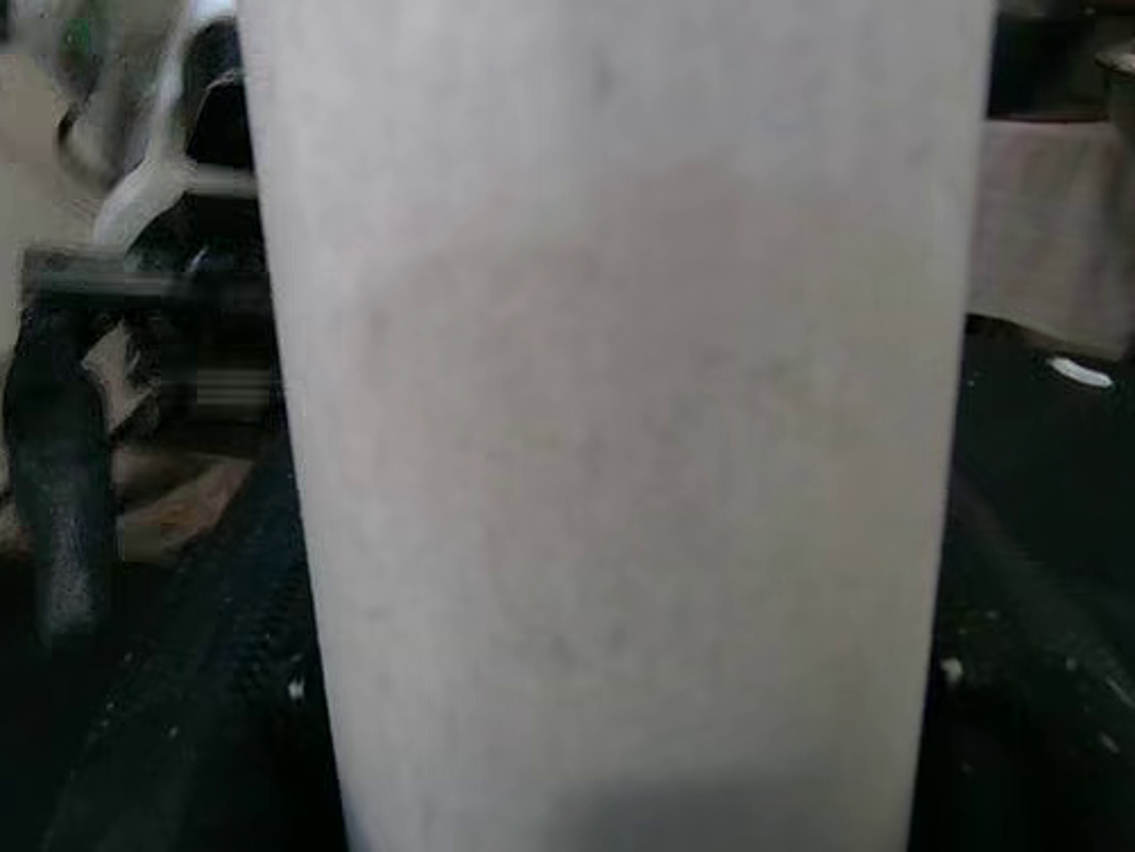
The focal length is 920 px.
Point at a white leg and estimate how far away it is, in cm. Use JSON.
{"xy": [624, 311], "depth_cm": 4.9}
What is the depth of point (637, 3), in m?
0.05
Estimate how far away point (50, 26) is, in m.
0.29
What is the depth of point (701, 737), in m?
0.05
